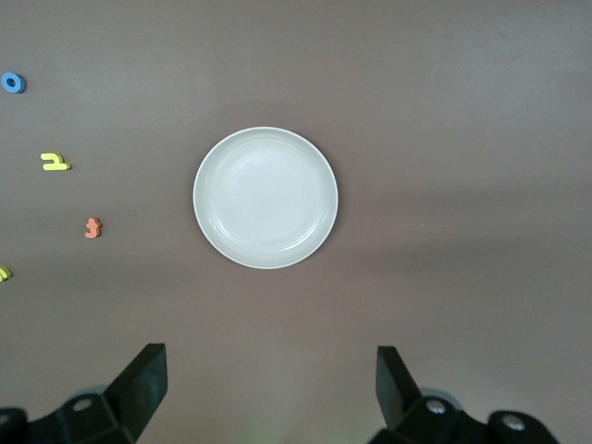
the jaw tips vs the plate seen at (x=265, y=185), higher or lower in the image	Lower.
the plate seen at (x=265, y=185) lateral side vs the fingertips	Left.
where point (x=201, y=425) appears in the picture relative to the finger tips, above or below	Below.
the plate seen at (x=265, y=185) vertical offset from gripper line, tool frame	73 millimeters up.
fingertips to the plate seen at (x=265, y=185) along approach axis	351 millimeters.
